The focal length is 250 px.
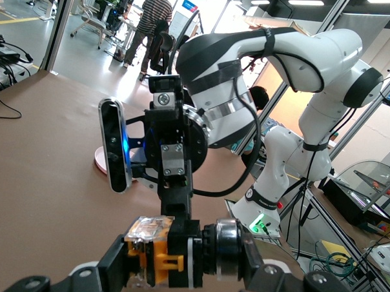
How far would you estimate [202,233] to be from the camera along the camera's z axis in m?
0.140

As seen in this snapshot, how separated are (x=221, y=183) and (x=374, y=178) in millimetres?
1230

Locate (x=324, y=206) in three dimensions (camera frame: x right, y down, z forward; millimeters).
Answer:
(883, 410, 1668)

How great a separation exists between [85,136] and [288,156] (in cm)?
75.2

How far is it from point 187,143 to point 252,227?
736mm

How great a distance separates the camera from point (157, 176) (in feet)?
1.069

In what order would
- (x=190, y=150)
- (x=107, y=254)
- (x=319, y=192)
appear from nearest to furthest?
(x=107, y=254), (x=190, y=150), (x=319, y=192)

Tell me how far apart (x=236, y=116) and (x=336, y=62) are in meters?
0.235

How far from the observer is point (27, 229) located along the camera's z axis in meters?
0.549

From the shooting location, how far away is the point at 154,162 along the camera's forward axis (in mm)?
320

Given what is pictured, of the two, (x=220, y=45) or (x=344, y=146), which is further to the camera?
(x=344, y=146)

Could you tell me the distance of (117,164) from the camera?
295mm

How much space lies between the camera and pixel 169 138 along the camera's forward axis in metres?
0.294

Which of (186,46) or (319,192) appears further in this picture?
(319,192)

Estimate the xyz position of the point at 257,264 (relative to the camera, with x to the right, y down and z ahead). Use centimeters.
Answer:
(2.9, 5.6, 11.6)

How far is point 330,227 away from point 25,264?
161.1cm

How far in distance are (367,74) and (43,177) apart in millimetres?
842

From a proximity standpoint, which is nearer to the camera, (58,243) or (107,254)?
(107,254)

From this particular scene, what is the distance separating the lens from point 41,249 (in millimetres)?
525

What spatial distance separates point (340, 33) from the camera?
0.486m

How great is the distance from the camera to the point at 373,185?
66.97 inches

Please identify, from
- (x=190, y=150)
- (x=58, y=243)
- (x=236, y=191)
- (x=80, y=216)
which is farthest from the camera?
(x=236, y=191)

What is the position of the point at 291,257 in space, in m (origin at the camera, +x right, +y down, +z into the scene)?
(0.381, 0.436, 0.960)
